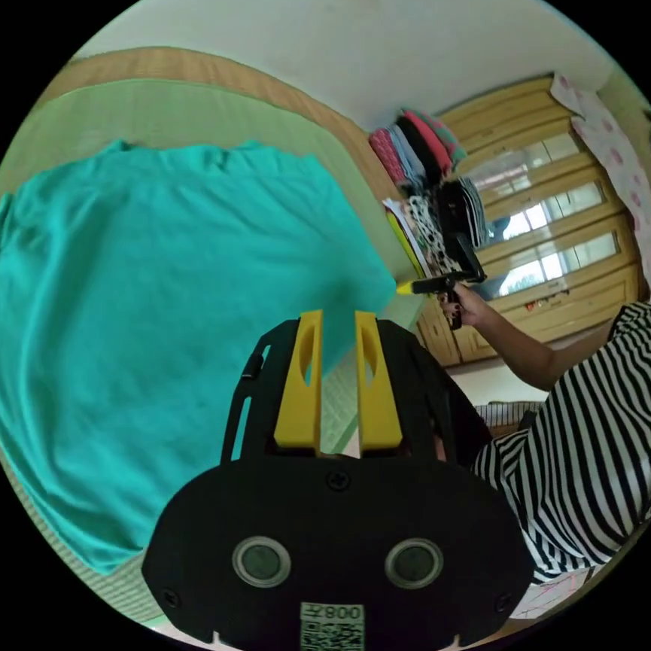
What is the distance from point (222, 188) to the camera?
0.645ft

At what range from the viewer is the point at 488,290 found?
1276 mm

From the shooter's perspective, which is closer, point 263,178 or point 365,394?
point 365,394

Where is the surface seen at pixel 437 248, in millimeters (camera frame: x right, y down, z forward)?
(384, -265, 642)

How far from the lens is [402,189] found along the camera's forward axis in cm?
91.0

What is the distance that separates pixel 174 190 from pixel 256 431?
0.229 m

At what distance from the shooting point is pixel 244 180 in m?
0.219

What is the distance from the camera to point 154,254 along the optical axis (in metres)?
0.139

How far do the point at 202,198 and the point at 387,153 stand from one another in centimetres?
110.3

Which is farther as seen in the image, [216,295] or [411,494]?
[216,295]

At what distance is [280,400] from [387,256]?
0.516 metres

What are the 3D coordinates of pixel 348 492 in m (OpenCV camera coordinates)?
(0.005, 0.043, 0.045)

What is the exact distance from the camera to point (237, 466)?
5.1 centimetres

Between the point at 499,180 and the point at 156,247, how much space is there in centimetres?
170.3

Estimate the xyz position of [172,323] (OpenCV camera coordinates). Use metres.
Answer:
(-0.119, -0.001, 0.141)

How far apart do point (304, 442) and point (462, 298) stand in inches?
16.38

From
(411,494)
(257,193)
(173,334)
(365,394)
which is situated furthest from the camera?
(257,193)

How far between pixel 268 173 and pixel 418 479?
0.343 meters

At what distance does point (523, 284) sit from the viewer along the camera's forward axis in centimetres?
109.0

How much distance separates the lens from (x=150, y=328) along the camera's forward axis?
0.419ft

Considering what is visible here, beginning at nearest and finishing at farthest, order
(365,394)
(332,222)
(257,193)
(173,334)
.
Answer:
1. (365,394)
2. (173,334)
3. (257,193)
4. (332,222)

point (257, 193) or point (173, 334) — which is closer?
point (173, 334)

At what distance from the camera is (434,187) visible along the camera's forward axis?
35.48 inches
